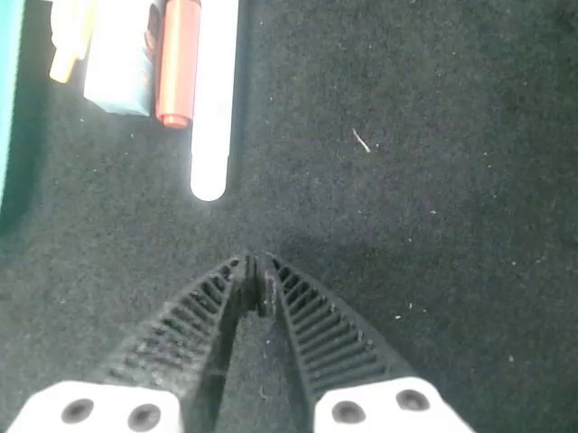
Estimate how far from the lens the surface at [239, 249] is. Roughly 144 mm.
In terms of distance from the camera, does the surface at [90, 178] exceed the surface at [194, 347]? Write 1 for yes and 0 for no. 1
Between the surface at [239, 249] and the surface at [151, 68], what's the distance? Roughly 71 mm.
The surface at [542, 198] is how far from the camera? Roughly 138 mm.
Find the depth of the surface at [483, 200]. Roughly 139 mm.
